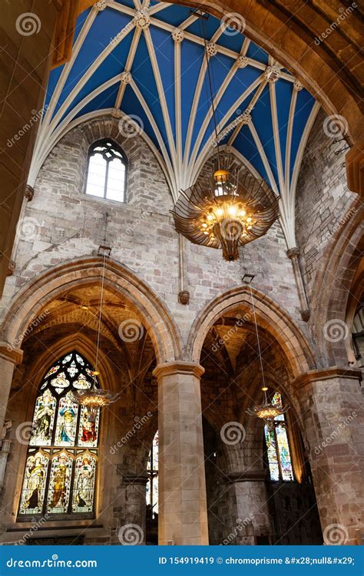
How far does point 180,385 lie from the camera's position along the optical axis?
8875 millimetres

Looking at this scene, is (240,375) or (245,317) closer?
(245,317)

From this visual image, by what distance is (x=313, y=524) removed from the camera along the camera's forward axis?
1564cm

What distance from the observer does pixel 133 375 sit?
560 inches

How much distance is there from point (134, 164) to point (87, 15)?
12.0 ft

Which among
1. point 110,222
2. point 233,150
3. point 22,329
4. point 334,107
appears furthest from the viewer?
point 233,150

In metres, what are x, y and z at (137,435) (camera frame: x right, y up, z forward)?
(-1.46, -4.78, 13.74)

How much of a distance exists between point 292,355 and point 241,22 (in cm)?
759

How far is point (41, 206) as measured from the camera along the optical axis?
981cm

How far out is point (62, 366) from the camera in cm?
1413

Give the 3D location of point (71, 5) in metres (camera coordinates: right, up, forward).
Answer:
(-0.99, 2.52, 3.78)

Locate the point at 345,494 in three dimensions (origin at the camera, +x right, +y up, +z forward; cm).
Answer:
(336, -426, 871)

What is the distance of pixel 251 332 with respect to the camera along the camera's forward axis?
45.0 feet

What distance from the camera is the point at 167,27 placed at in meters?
10.6

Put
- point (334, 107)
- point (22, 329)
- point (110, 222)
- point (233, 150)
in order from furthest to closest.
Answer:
point (233, 150)
point (110, 222)
point (22, 329)
point (334, 107)

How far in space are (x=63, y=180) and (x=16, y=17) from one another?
7.99 m

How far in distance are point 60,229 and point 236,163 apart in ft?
19.7

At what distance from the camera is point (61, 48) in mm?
4262

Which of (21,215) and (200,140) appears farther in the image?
(200,140)

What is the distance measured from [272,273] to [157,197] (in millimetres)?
3746

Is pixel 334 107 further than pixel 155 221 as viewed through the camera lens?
No

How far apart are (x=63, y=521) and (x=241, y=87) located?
13073 mm

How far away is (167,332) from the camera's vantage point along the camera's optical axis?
956 cm
